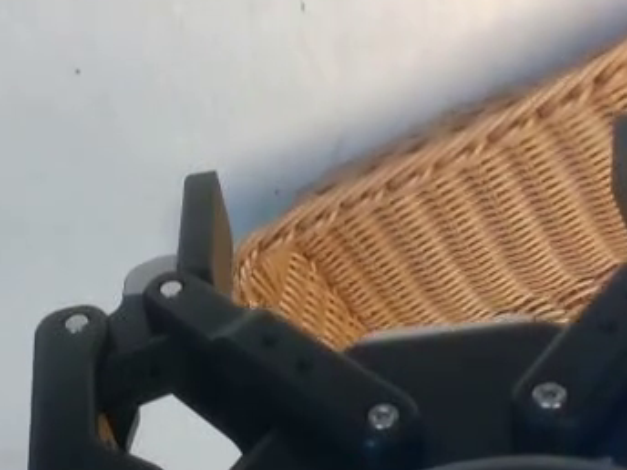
nearer to lens (the point at <482, 93> / the point at <616, 55>): The point at <616, 55>
sensor-to-point at <126, 79> distance: 54.6 cm
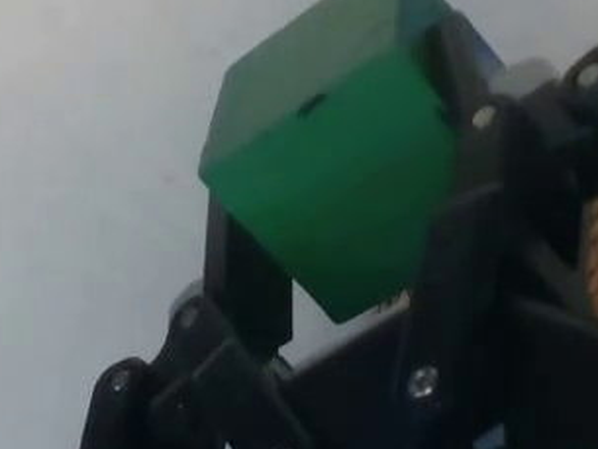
nearer to lens (the point at <42, 377> / the point at <210, 46>): The point at <210, 46>
sensor-to-point at <153, 304> distance: 60.8 cm
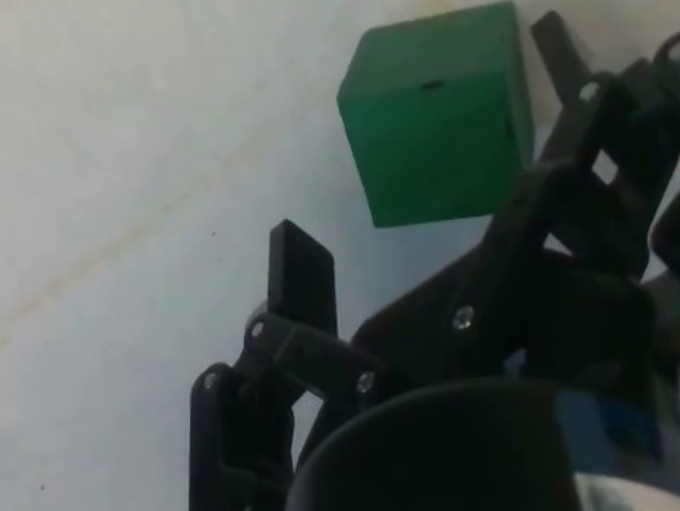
nearer to lens (the point at <243, 318> / the point at <81, 40>): The point at <81, 40>
sensor-to-point at <323, 5> distance: 30.1 cm
